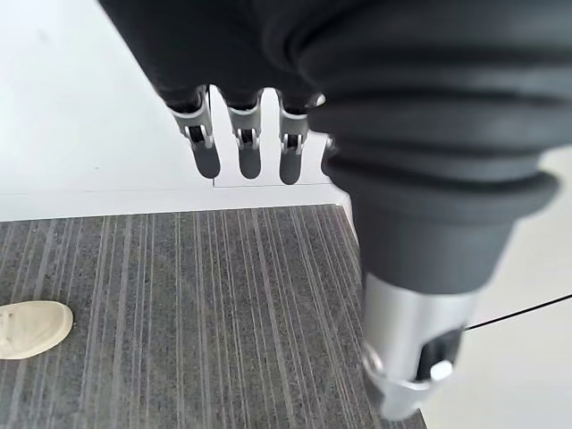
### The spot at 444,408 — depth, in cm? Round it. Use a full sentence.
Looking through the camera, the spot at 444,408 is about 51 cm away.

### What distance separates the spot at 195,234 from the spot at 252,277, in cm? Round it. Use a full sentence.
The segment joining the spot at 195,234 and the spot at 252,277 has a length of 19 cm.

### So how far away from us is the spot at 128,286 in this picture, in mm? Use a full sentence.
The camera sees the spot at 128,286 at a depth of 612 mm.

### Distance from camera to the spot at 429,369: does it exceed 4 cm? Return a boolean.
True

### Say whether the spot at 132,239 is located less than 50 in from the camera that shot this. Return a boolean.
True

